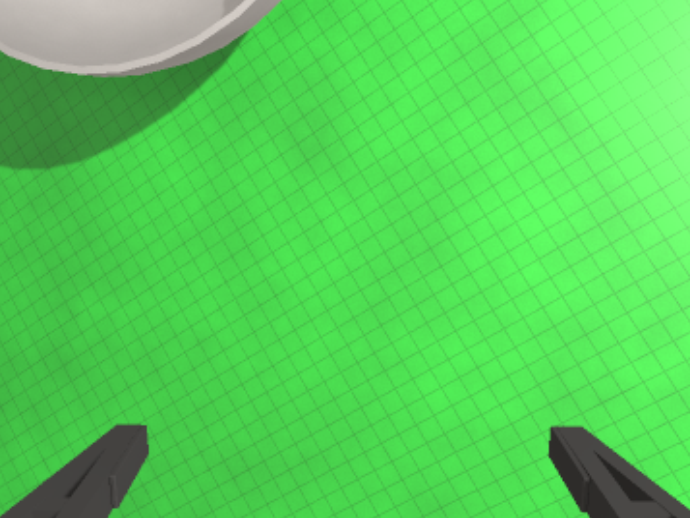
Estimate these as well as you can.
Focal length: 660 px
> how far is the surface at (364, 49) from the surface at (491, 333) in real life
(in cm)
As the crow flies, the surface at (491, 333) to the surface at (364, 49) is 14 cm.
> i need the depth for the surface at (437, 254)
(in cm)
The estimated depth of the surface at (437, 254) from the camera is 29 cm.
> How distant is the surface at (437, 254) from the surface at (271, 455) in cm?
The distance separating the surface at (271, 455) and the surface at (437, 254) is roughly 12 cm.
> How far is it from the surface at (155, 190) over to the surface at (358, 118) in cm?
From the surface at (155, 190) to the surface at (358, 118) it is 11 cm.
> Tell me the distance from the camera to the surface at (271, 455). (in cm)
Measured from the camera, the surface at (271, 455) is 31 cm away.
